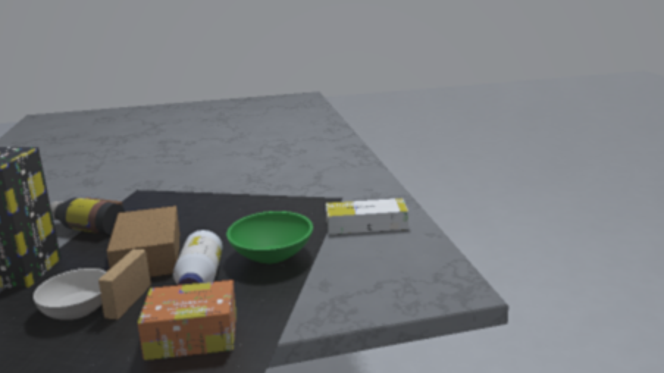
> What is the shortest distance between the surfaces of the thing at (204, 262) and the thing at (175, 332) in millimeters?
26
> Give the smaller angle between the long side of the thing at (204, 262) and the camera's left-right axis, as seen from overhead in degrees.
88
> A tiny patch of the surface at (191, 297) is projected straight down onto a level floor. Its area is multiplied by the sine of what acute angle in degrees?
90
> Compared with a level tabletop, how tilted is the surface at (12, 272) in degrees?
90
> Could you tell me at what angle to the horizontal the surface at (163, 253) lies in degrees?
90
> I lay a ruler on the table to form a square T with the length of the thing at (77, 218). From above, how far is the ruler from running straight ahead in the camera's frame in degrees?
21
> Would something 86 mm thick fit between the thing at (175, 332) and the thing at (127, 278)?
no
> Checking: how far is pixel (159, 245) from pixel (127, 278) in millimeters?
74
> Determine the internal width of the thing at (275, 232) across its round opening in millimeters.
112
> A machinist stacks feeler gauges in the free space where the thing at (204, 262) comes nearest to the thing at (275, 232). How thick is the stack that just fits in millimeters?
11
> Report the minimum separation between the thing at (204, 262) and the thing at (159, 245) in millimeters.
9
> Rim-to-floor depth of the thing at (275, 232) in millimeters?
38
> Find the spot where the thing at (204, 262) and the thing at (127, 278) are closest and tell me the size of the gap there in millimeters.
38
